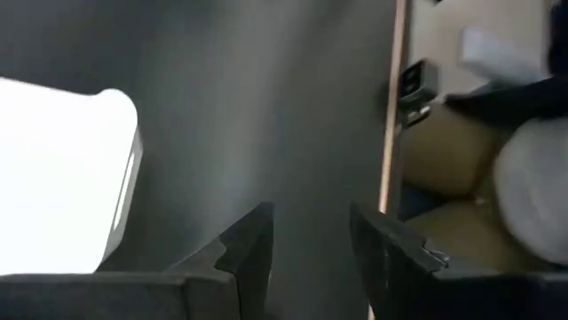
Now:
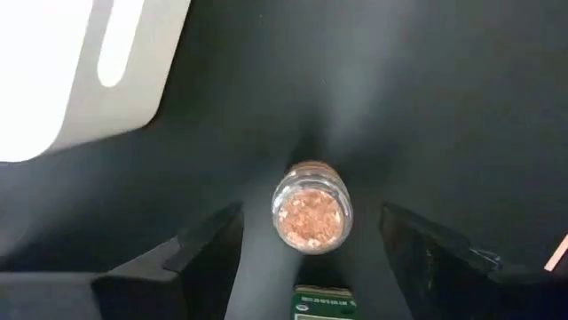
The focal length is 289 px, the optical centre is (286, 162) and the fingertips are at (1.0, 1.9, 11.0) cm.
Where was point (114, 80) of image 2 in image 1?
[116, 226]
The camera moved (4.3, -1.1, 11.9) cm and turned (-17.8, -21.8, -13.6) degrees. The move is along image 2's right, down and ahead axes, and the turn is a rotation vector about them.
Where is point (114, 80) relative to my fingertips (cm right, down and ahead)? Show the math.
In image 1: (116, 226)
Lens distortion: small
With the camera's turn undone = (116, 226) rotated by (17.8, 21.8, 13.6) degrees = (243, 108)
Parallax in x = 243 - 114 = 129 px
Pixels from centre = 243 - 286 = -43 px
Depth = (focal length · move right - pixels from centre · move ahead) / parallax = (289 · 4.3 - (-43) · 11.9) / 129 = (1242.7 - (-511.7)) / 129 = 1754.4 / 129 = 13.6 cm
Right of the camera = (x - centre x) · depth / focal length = (114 - 286) · 13.6 / 289 = -8.1 cm
Down from the camera = (y - centre y) · depth / focal length = (80 - 162) · 13.6 / 289 = -3.9 cm
Offset = (right, down, depth) - fingertips = (-8.1, -3.9, 13.6) - (1.0, 1.9, 11.0) = (-9.1, -5.8, 2.6) cm
Between the fingers? no
